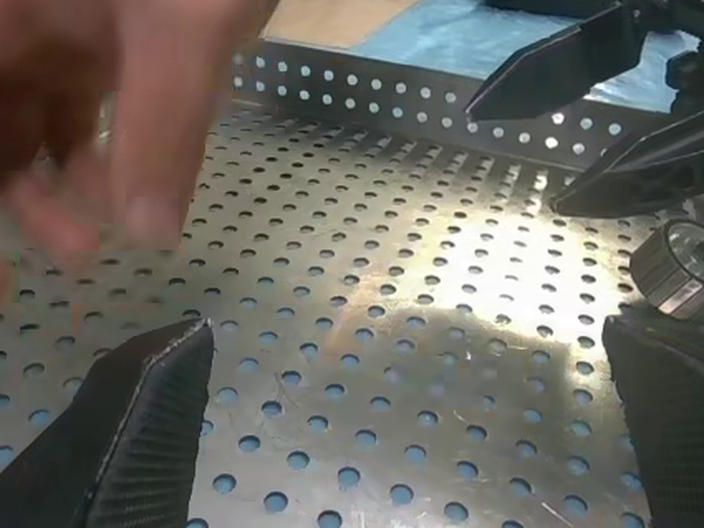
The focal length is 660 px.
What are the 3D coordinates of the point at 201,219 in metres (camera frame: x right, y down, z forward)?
(-0.067, -0.020, 0.292)

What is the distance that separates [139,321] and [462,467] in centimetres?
12.3

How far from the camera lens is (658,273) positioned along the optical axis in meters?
0.257

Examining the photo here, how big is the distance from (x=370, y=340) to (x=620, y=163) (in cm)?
9.9

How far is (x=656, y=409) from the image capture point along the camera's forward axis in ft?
0.289

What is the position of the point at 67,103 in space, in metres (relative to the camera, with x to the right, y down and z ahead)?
(-0.074, -0.042, 0.169)

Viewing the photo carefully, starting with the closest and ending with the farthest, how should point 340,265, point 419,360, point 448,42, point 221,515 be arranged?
point 221,515 → point 419,360 → point 340,265 → point 448,42

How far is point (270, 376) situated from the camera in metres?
0.210

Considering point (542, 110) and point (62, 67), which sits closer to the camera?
point (62, 67)

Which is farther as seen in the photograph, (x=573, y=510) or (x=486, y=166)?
(x=486, y=166)

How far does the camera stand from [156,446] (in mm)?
75

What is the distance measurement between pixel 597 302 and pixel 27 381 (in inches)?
8.19

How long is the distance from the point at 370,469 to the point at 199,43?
0.119 meters

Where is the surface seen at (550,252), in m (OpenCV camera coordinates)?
(0.088, -0.005, 0.290)

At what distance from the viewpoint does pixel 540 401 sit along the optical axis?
0.207 meters

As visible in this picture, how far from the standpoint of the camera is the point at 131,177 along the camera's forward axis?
140 mm

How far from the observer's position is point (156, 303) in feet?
0.786

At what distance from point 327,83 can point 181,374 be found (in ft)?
1.080

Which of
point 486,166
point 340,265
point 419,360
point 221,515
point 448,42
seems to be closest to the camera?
point 221,515

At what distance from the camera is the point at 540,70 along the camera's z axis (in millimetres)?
259

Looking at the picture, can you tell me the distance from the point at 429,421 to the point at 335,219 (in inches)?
4.86

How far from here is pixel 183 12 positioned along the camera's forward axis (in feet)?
0.434

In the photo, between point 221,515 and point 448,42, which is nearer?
point 221,515
